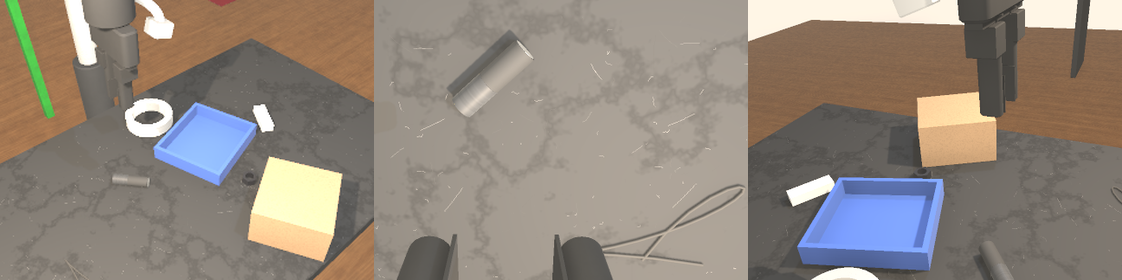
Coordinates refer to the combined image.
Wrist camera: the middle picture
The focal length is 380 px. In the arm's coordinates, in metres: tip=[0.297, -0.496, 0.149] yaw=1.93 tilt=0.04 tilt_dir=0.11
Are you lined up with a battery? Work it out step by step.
Battery: pixel (492, 78)
Going straight down, the gripper lands at: (510, 79)
Error right in the picture ≈ -0.014 m
Error up in the picture ≈ 0.001 m
Picture right, in the arm's axes = (cos(yaw), sin(yaw)) = (cos(1.93), sin(1.93)) = (-0.352, 0.936)
Picture up, in the arm's axes = (-sin(yaw), cos(yaw)) = (-0.936, -0.352)
Move = error right · picture right + error up · picture up = -0.014 · (-0.352, 0.936) + 0.001 · (-0.936, -0.352) = (0.004, -0.013) m
Target = tip + move = (0.297, -0.496) + (0.004, -0.013) = (0.301, -0.509) m
Distance to move = √(0.004² + (-0.013)²) = 0.014 m
Lined up (within 0.02 m)? 0.014 < 0.02, so yes
